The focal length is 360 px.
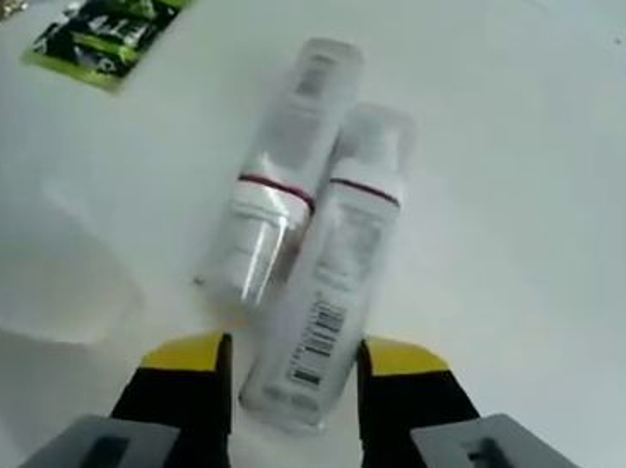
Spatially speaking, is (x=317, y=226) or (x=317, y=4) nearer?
(x=317, y=226)

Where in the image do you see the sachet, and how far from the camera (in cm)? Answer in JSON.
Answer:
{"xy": [118, 12], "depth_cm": 19.0}

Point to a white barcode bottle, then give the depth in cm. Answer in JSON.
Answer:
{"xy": [334, 263], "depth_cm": 11.4}

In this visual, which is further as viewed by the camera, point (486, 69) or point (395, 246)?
point (486, 69)

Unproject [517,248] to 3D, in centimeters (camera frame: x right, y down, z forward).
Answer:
(9.4, 1.0, 14.9)

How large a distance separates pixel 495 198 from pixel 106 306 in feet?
0.585

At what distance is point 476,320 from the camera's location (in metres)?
0.137

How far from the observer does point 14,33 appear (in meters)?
0.189

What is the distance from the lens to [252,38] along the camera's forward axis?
18.5 centimetres

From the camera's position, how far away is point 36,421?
109 mm

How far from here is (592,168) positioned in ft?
0.549

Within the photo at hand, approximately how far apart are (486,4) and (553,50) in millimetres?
64

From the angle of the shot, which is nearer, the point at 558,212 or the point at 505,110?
the point at 558,212

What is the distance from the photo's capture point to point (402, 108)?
6.76 inches

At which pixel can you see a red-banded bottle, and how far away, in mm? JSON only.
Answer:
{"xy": [277, 178], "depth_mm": 122}

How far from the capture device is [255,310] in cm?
13.4

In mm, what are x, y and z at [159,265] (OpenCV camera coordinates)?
(-62, 14, 138)

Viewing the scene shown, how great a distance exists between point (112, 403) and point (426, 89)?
21.2 centimetres

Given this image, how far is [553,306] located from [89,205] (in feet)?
0.716

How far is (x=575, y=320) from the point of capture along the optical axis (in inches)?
5.40
